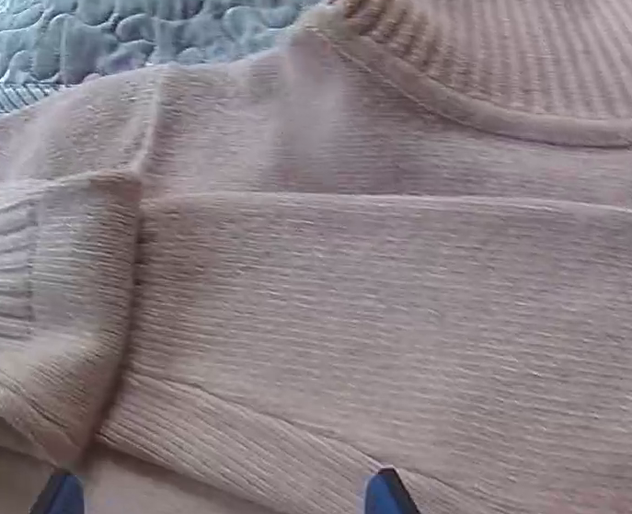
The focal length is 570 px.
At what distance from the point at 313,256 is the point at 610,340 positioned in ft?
0.339

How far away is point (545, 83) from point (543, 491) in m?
0.147

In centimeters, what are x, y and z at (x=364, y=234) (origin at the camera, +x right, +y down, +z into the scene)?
(1.7, -0.8, 19.4)

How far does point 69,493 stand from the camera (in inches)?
3.87

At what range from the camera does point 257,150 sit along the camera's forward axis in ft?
0.739

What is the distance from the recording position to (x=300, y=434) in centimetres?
17.0

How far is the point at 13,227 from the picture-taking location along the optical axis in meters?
0.213

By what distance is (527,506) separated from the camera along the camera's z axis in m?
0.144

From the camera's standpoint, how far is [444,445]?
0.158 meters

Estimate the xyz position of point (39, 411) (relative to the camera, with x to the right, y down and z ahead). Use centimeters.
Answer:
(-9.9, 5.4, 18.0)

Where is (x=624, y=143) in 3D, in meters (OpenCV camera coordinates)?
(0.113, -0.045, 0.183)

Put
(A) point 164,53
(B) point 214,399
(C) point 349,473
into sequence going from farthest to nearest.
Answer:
(A) point 164,53
(B) point 214,399
(C) point 349,473

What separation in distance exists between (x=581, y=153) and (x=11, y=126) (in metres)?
0.263

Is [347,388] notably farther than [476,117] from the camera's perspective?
No

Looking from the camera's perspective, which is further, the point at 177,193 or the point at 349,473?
the point at 177,193

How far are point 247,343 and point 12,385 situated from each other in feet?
0.298

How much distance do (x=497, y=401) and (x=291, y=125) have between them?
13.0 centimetres

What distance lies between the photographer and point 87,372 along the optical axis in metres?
0.188

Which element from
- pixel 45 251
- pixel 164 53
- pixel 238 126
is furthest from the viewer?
pixel 164 53

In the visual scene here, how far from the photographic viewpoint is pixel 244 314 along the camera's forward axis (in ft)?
0.636

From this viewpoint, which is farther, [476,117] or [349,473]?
[476,117]

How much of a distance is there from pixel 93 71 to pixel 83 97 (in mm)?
28

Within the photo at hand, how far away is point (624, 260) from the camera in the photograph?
0.543 ft
